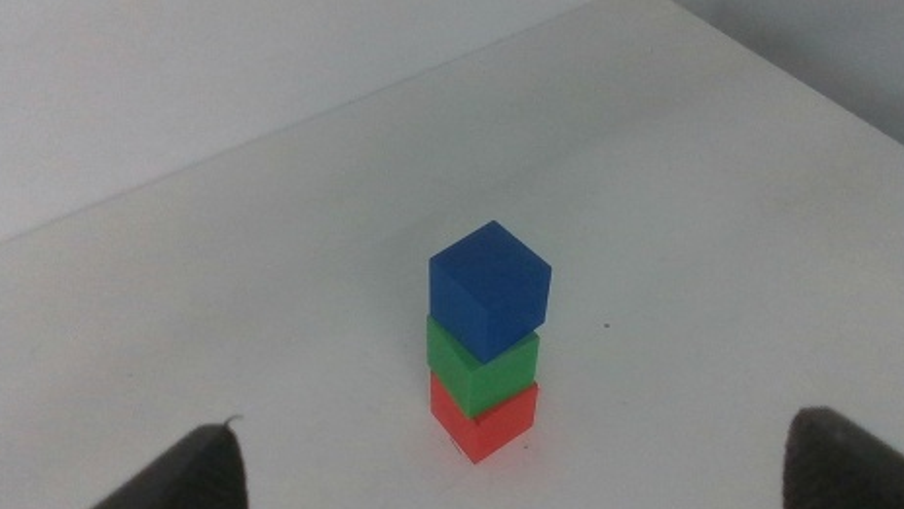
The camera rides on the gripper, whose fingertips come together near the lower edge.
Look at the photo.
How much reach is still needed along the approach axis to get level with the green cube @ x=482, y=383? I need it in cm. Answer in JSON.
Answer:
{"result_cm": 36.1}
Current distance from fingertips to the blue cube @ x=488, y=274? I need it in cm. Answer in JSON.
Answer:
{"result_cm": 36.3}
